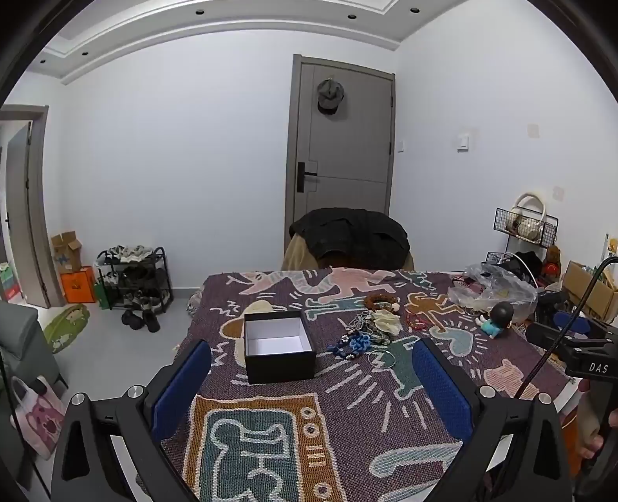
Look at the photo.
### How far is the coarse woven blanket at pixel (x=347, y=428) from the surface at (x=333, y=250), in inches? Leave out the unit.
25.7

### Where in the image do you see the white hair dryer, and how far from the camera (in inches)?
not visible

